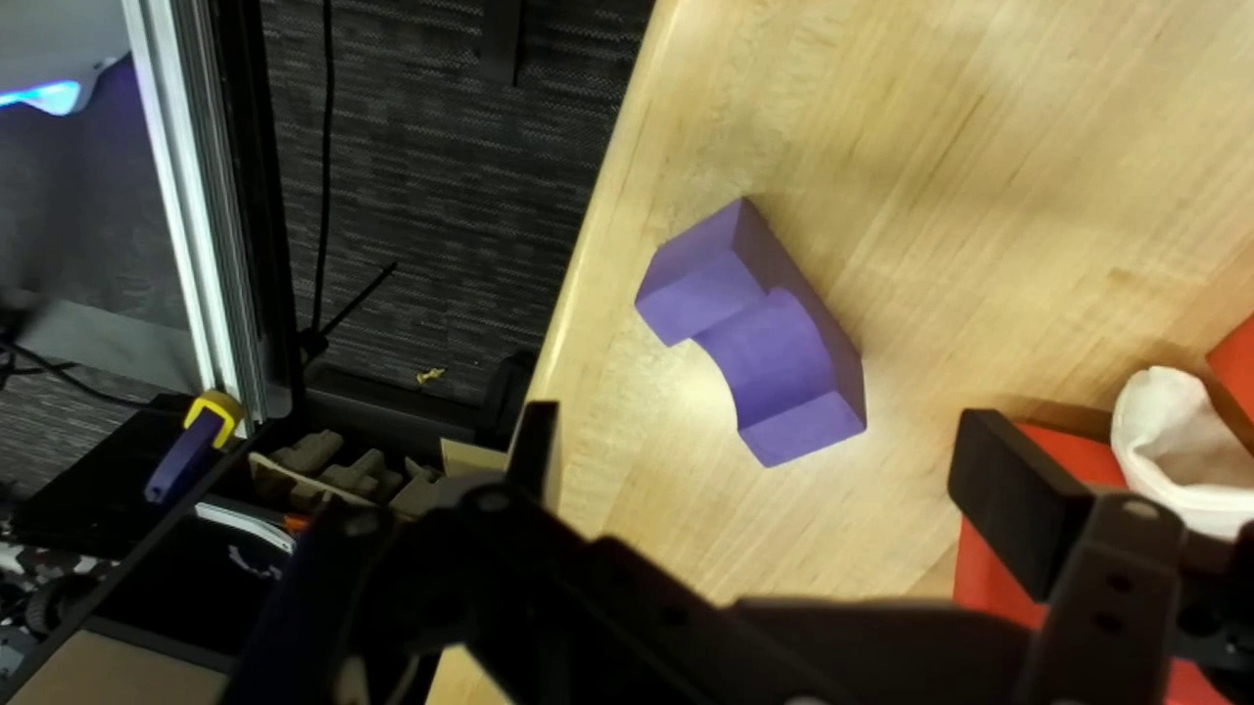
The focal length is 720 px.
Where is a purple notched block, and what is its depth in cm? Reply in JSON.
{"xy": [729, 297], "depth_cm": 20.9}
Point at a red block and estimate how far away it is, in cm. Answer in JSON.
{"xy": [990, 593], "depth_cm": 21.5}
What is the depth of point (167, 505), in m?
1.444
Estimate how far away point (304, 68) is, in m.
1.300
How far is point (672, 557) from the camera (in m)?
0.340
